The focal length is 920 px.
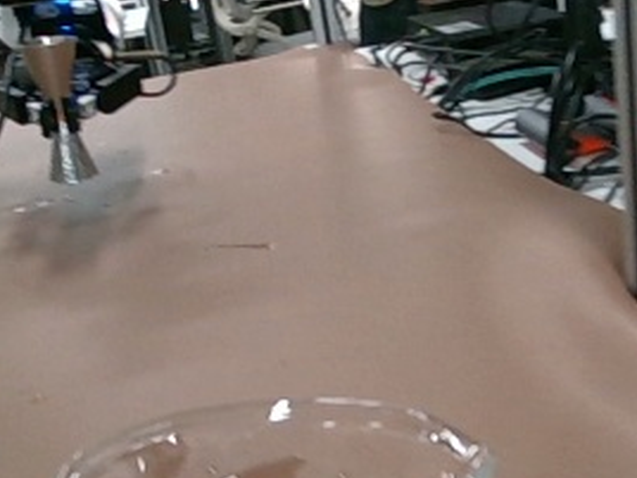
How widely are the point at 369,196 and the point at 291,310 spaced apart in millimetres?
225

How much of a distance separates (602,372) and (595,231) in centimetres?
18.8

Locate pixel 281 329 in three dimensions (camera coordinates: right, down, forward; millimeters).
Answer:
(-22, 56, 573)

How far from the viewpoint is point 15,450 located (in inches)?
19.39

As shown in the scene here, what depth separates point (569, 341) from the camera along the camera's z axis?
1.615 ft

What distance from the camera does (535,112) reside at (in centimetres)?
88.9

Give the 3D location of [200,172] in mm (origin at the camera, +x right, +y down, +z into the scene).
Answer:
(-120, -69, 964)

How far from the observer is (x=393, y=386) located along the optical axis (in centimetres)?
48.4

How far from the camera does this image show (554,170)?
76.6 cm

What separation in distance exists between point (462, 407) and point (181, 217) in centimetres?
43.8

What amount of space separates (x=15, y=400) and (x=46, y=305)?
146mm

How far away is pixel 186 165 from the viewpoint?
3.305 feet

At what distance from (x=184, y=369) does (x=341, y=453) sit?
0.407 metres

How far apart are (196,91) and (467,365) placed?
1.002 m

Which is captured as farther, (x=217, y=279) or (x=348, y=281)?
(x=217, y=279)

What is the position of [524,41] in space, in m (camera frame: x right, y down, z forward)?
(0.271, -0.259, 1.194)

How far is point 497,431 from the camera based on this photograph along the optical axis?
0.426m

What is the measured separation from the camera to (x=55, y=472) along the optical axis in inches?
18.27

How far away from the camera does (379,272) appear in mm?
631
